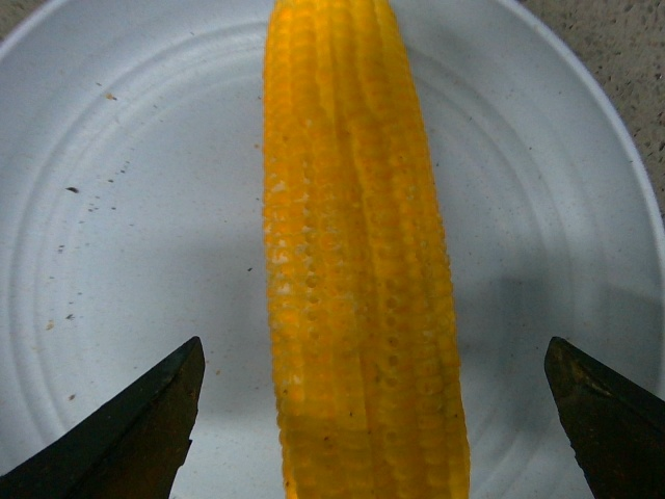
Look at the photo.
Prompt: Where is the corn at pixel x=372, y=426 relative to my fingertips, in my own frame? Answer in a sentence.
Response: Relative to the jaws and in their own frame, the corn is 0.1 centimetres right, 0.8 centimetres down and 1.6 centimetres back.

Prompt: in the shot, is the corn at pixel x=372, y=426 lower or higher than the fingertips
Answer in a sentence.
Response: In the shot, the corn at pixel x=372, y=426 appears lower than the fingertips.

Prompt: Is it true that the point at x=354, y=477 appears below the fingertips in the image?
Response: Yes.

